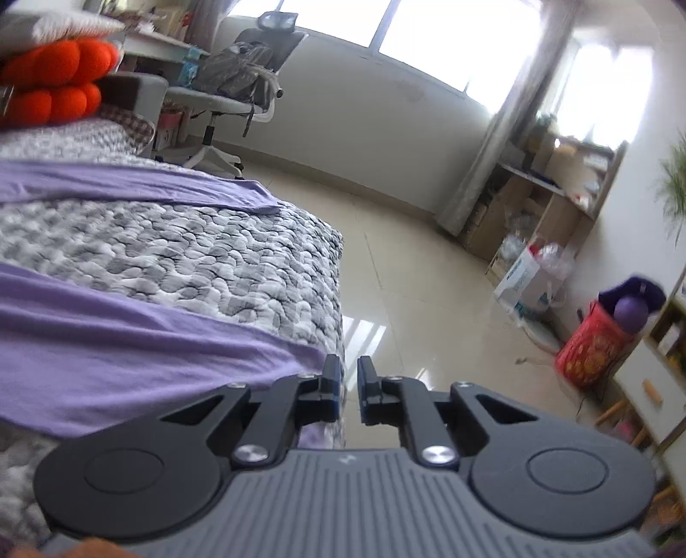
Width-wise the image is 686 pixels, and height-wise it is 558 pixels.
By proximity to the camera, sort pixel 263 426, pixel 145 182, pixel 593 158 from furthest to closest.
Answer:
pixel 593 158
pixel 145 182
pixel 263 426

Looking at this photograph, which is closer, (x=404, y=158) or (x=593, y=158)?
(x=593, y=158)

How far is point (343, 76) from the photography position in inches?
74.01

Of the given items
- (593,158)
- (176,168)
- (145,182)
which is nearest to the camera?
(145,182)

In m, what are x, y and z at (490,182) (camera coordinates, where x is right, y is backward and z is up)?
(1.049, -2.058, 0.743)

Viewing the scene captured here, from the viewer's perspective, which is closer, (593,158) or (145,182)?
(145,182)

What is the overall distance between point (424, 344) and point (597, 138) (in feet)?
6.330

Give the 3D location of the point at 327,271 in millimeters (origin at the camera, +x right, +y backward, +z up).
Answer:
(-20, -363, 16)

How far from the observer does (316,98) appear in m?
1.948

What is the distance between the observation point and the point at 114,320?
14.5cm

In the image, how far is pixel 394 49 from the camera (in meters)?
1.803

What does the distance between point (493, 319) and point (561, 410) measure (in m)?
0.553

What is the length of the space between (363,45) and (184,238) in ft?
7.466

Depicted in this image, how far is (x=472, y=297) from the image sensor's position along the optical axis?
1479 mm

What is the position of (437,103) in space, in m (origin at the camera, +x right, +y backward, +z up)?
(0.669, -1.987, 1.322)

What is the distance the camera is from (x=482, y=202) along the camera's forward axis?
6.895 ft

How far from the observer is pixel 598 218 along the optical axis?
1319mm

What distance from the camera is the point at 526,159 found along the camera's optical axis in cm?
199.7

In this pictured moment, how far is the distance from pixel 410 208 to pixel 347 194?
1.663 feet

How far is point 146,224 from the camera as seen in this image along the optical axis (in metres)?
0.240

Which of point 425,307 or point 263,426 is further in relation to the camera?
point 425,307

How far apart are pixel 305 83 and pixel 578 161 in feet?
6.381

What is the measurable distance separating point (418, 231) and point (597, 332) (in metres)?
1.360
